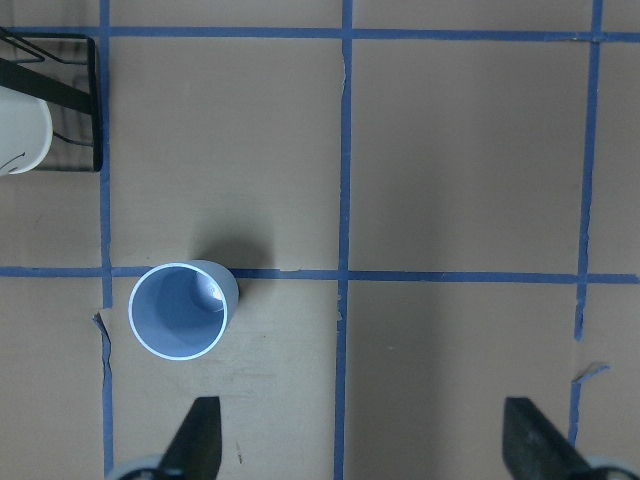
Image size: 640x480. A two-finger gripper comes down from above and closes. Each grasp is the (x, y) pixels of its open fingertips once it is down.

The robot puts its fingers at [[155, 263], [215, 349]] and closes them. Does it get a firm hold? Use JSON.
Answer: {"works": true}

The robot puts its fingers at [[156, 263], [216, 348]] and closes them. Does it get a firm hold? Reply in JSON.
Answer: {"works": true}

